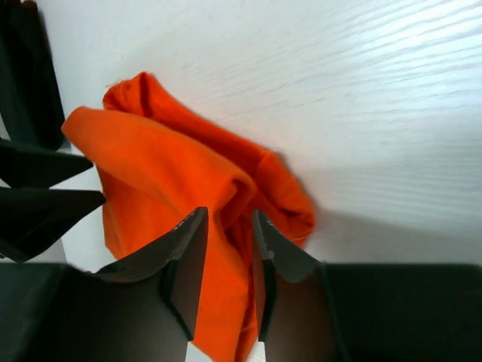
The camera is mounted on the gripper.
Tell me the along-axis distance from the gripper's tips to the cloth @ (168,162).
5.7 centimeters
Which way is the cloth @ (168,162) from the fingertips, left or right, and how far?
left: 4.4 centimeters
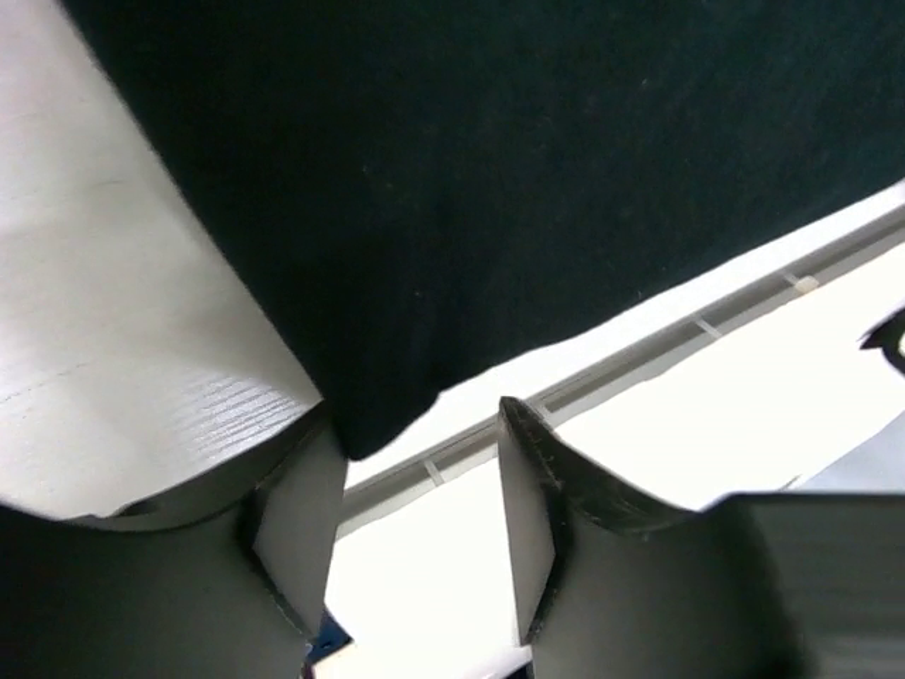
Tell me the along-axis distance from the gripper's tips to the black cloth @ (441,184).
1.0 centimeters
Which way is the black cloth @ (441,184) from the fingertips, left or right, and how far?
right: 0.5 centimeters
